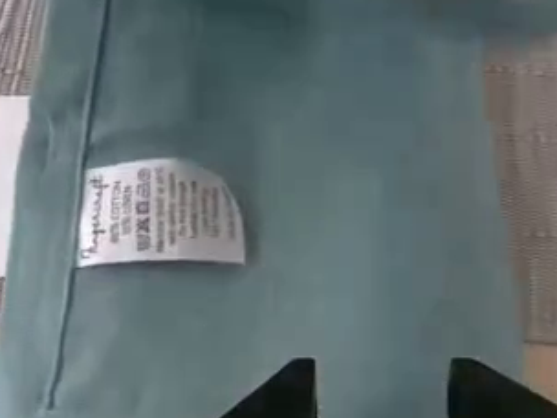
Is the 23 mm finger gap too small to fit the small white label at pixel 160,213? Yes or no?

yes

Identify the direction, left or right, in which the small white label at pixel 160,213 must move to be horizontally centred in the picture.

right

